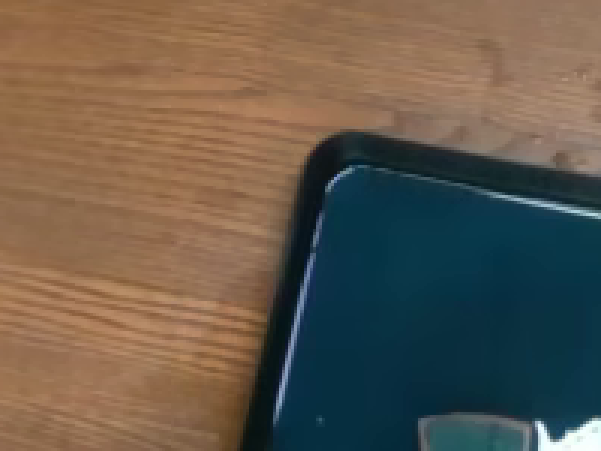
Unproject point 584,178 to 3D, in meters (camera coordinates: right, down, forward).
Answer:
(0.143, -0.024, 0.482)

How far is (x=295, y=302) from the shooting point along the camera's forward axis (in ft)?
1.672

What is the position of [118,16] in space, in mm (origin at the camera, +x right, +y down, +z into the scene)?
(-105, -122, 570)

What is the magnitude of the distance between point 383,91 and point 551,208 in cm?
11.3

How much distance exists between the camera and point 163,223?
536 millimetres

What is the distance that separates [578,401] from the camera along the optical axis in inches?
18.91

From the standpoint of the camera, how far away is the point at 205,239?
531mm

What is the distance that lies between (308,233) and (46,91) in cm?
17.6

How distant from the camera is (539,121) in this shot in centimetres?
52.2

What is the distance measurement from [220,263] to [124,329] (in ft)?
0.199

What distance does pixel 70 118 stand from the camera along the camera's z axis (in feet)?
1.829

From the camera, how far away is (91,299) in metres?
0.531

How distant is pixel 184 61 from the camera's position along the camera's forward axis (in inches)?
21.95

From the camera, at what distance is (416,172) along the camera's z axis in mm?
516

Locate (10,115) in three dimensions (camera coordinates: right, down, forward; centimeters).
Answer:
(-16.3, -6.3, 56.3)
